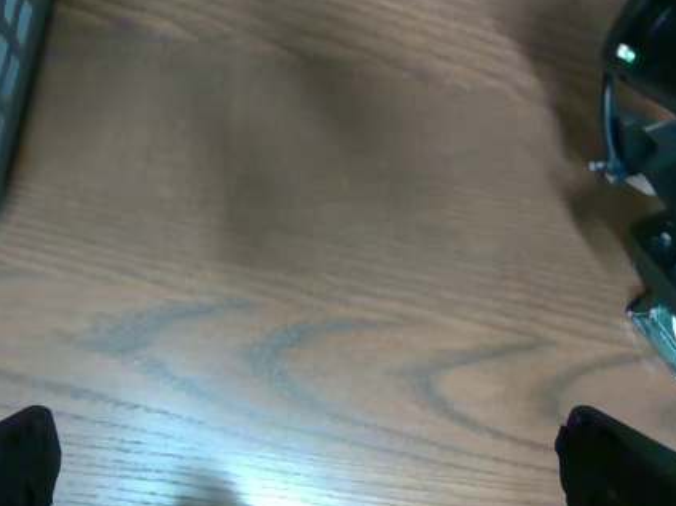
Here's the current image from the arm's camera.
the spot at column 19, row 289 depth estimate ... 32.7 centimetres.
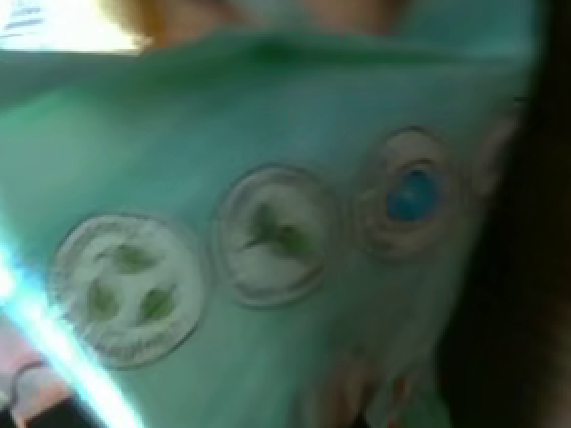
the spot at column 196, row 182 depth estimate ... 6.4 centimetres.
